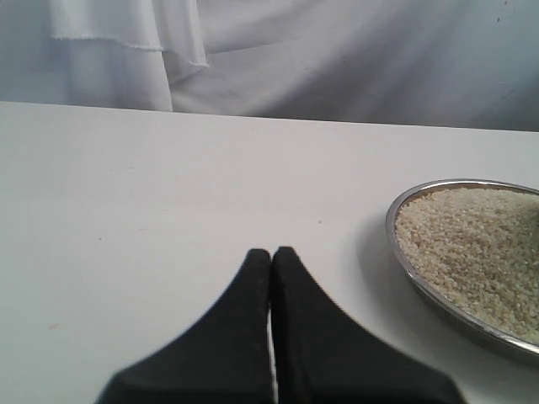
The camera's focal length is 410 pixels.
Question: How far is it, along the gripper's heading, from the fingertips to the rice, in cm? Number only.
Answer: 22.8

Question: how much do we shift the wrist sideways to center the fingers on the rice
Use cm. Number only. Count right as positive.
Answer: +17.7

